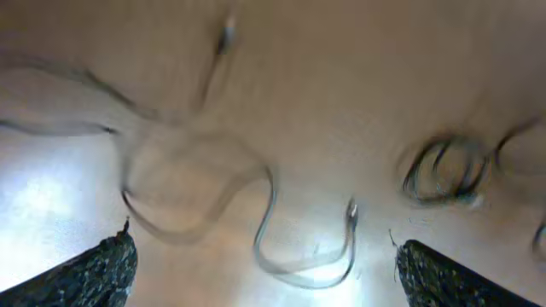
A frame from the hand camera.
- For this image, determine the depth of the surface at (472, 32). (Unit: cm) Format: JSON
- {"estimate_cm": 26.0}
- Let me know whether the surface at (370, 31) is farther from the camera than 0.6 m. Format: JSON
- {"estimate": false}
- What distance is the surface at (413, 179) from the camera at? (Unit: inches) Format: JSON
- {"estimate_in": 12.0}
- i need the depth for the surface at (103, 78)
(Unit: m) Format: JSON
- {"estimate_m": 0.255}
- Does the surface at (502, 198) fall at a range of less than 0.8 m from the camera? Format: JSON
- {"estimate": true}
